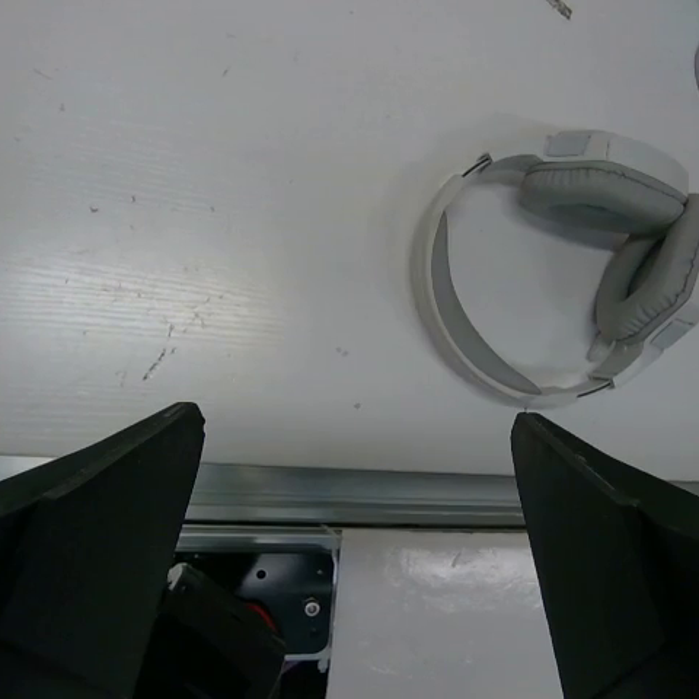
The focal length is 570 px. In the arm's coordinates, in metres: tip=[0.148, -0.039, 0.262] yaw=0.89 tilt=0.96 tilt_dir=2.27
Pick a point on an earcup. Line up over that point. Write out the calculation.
Earcup: pixel (647, 283)
Spot straight below the gripper: (271, 394)
Gap right in the picture ≈ 0.259 m
Gap up in the picture ≈ 0.082 m
Picture right, in the arm's axes = (cos(yaw), sin(yaw)) = (cos(0.89), sin(0.89)) = (0.629, 0.777)
Picture up, in the arm's axes = (-sin(yaw), cos(yaw)) = (-0.777, 0.629)
Move = gap right · picture right + gap up · picture up = 0.259 · (0.629, 0.777) + 0.082 · (-0.777, 0.629) = (0.099, 0.253) m
Target = tip + move = (0.148, -0.039) + (0.099, 0.253) = (0.247, 0.214) m
Length of the move = √(0.099² + 0.253²) = 0.272 m
Lined up to begin with (within 0.02 m)? 0.272 ≥ 0.02, so no
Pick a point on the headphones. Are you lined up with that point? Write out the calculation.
Headphones: pixel (602, 181)
Spot straight below the gripper: (271, 394)
Gap right in the picture ≈ 0.206 m
Gap up in the picture ≈ 0.144 m
Picture right, in the arm's axes = (cos(yaw), sin(yaw)) = (cos(0.89), sin(0.89)) = (0.629, 0.777)
Picture up, in the arm's axes = (-sin(yaw), cos(yaw)) = (-0.777, 0.629)
Move = gap right · picture right + gap up · picture up = 0.206 · (0.629, 0.777) + 0.144 · (-0.777, 0.629) = (0.018, 0.251) m
Target = tip + move = (0.148, -0.039) + (0.018, 0.251) = (0.166, 0.212) m
Length of the move = √(0.018² + 0.251²) = 0.252 m
Lined up (within 0.02 m)? 0.252 ≥ 0.02, so no
